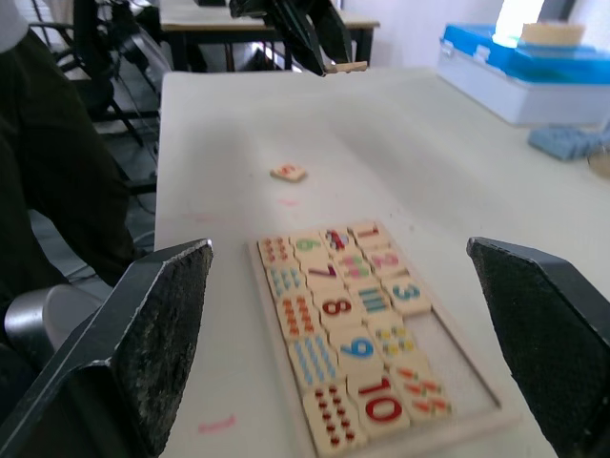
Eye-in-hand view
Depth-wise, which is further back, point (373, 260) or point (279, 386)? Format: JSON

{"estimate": "point (373, 260)"}

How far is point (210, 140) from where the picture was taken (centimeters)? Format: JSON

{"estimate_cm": 51.0}

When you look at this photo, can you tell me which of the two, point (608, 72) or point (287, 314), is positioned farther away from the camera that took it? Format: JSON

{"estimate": "point (608, 72)"}

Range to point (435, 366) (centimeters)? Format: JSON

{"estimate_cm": 23.6}

